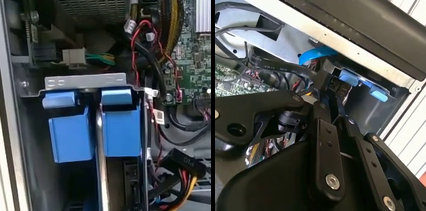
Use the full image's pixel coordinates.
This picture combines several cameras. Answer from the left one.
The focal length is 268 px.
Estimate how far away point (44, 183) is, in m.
0.187
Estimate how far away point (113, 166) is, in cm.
16.1
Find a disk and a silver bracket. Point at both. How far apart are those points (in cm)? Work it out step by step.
Disk: pixel (121, 131), depth ≈ 15.2 cm
Silver bracket: pixel (83, 81), depth ≈ 14.4 cm
Difference across the image ≈ 3.3 cm
Depth difference = 15.2 − 14.4 = 0.8 cm
Straight-line distance = √(difference across the image² + depth difference²) = √(3.3² + 0.8²) = 3.4 cm
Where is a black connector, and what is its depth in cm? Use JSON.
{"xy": [183, 165], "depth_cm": 15.5}
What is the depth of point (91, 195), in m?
0.268
